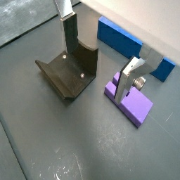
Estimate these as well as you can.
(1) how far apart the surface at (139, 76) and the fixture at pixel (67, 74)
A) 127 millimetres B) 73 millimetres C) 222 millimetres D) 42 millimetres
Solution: C
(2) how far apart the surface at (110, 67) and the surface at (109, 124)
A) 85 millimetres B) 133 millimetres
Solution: B
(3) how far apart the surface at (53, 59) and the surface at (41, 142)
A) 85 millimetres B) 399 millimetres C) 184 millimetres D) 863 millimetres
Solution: C
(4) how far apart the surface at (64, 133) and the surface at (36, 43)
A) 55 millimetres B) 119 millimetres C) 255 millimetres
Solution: C
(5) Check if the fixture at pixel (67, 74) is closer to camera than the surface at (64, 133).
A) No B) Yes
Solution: A
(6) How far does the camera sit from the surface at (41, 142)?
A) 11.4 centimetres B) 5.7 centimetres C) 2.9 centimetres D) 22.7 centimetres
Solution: D
